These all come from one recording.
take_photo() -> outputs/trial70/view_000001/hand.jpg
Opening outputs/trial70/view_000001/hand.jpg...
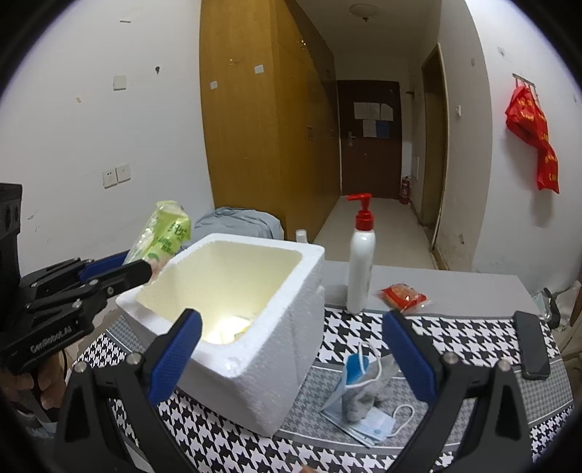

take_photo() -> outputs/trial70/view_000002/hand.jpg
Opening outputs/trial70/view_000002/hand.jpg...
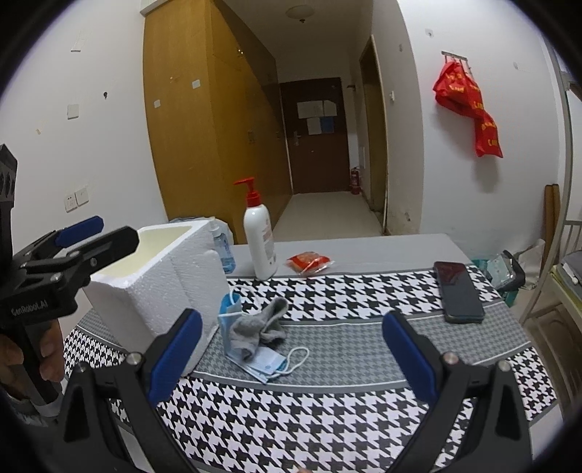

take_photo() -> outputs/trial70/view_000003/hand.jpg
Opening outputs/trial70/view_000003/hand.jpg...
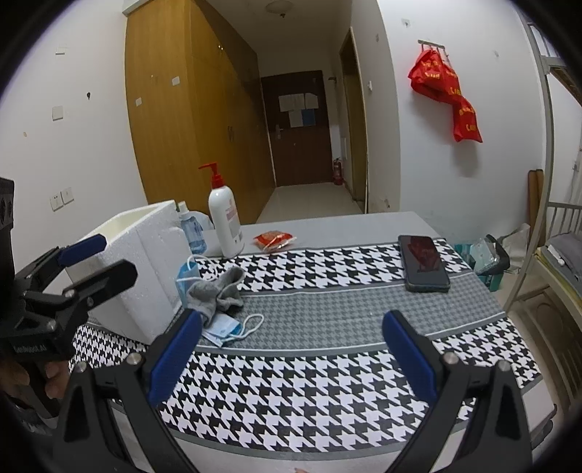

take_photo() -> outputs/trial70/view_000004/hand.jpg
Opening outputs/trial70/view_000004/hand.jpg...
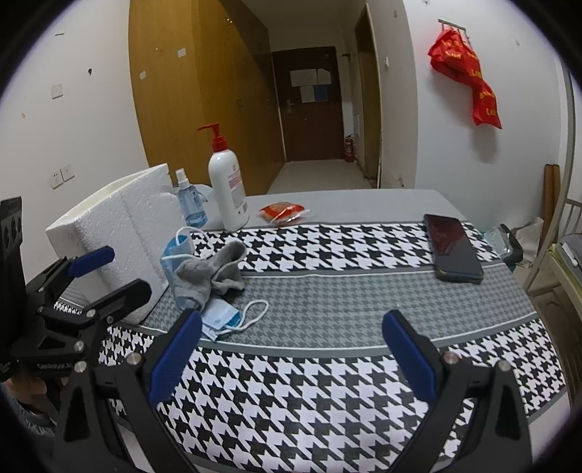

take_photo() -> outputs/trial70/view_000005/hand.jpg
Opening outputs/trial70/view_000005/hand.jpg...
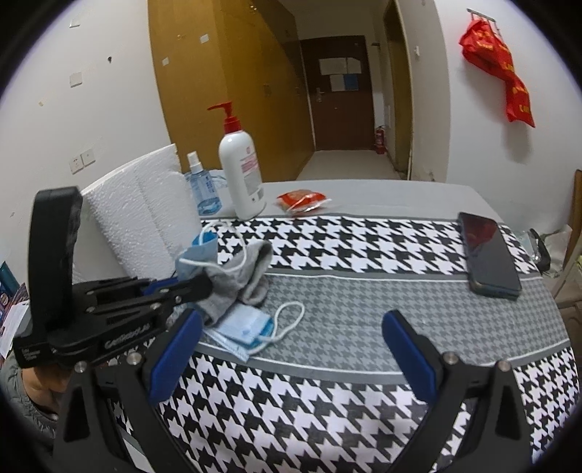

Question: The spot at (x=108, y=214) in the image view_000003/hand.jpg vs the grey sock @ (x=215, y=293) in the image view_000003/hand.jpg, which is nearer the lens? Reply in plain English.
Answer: Comparing the spot at (x=108, y=214) in the image view_000003/hand.jpg with the grey sock @ (x=215, y=293) in the image view_000003/hand.jpg, the nearer to the camera is the grey sock @ (x=215, y=293) in the image view_000003/hand.jpg.

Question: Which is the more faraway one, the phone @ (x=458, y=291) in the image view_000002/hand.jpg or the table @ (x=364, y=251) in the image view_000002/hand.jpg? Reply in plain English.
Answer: Between the phone @ (x=458, y=291) in the image view_000002/hand.jpg and the table @ (x=364, y=251) in the image view_000002/hand.jpg, the object deeper in the scene is the table.

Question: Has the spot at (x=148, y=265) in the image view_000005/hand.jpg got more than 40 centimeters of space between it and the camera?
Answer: No

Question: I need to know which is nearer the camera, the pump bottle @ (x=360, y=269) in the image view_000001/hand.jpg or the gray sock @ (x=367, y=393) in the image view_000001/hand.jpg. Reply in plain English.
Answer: For the pump bottle @ (x=360, y=269) in the image view_000001/hand.jpg versus the gray sock @ (x=367, y=393) in the image view_000001/hand.jpg, closer to the camera is the gray sock.

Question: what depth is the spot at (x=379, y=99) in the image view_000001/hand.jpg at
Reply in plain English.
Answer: The spot at (x=379, y=99) in the image view_000001/hand.jpg sits 282.7 centimeters from the camera.

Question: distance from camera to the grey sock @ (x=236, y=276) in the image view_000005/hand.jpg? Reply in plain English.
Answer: The depth at the grey sock @ (x=236, y=276) in the image view_000005/hand.jpg is 19.7 centimeters.

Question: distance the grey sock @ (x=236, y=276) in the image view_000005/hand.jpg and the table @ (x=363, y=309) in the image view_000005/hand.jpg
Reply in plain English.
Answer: Measured in 3D, the distance from the grey sock @ (x=236, y=276) in the image view_000005/hand.jpg to the table @ (x=363, y=309) in the image view_000005/hand.jpg is 12.2 centimeters.

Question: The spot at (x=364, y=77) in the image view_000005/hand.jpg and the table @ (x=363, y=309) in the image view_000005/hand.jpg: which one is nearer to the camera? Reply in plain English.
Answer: Of the spot at (x=364, y=77) in the image view_000005/hand.jpg and the table @ (x=363, y=309) in the image view_000005/hand.jpg, the one in front from the camera's view is the table @ (x=363, y=309) in the image view_000005/hand.jpg.

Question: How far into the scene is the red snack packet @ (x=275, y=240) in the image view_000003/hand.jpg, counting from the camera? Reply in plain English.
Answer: In camera coordinates, the red snack packet @ (x=275, y=240) in the image view_000003/hand.jpg has a depth of 45.6 centimeters.

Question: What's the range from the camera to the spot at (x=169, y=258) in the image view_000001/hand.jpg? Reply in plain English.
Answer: Relative to the camera, the spot at (x=169, y=258) in the image view_000001/hand.jpg sits at a depth of 16.3 centimeters.

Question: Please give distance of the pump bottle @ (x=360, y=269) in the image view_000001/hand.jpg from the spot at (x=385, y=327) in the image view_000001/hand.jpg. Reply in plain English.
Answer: The pump bottle @ (x=360, y=269) in the image view_000001/hand.jpg and the spot at (x=385, y=327) in the image view_000001/hand.jpg sit about 22.9 centimeters from each other.

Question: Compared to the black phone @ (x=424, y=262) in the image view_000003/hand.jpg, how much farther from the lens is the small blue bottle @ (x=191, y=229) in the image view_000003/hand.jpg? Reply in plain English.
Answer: How much farther the small blue bottle @ (x=191, y=229) in the image view_000003/hand.jpg is than the black phone @ (x=424, y=262) in the image view_000003/hand.jpg from the camera: 14.0 centimeters.

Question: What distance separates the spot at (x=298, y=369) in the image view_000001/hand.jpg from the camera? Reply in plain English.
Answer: The camera is separated from the spot at (x=298, y=369) in the image view_000001/hand.jpg by 21.9 centimeters.

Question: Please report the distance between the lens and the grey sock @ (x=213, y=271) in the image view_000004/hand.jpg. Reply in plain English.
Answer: The depth of the grey sock @ (x=213, y=271) in the image view_000004/hand.jpg is 23.6 centimeters.

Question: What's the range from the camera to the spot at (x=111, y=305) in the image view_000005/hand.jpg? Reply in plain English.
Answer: The distance between the lens and the spot at (x=111, y=305) in the image view_000005/hand.jpg is 10.9 centimeters.

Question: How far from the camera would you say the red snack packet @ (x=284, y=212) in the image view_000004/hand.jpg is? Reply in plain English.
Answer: From where the picture was taken, the red snack packet @ (x=284, y=212) in the image view_000004/hand.jpg is about 39.1 centimeters away.

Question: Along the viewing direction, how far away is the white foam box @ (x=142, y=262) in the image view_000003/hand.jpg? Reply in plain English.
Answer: From the lens, the white foam box @ (x=142, y=262) in the image view_000003/hand.jpg is about 25.6 centimeters away.

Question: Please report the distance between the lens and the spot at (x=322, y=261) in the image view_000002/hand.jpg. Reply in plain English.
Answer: The spot at (x=322, y=261) in the image view_000002/hand.jpg appears at a camera distance of 44.3 centimeters.

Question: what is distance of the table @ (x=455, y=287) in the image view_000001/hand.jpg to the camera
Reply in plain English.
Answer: The distance from the camera to the table @ (x=455, y=287) in the image view_000001/hand.jpg is 38.1 centimeters.

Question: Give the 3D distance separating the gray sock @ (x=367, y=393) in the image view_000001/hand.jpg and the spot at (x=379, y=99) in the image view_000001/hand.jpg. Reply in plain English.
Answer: The distance from the gray sock @ (x=367, y=393) in the image view_000001/hand.jpg to the spot at (x=379, y=99) in the image view_000001/hand.jpg is 391.4 centimeters.

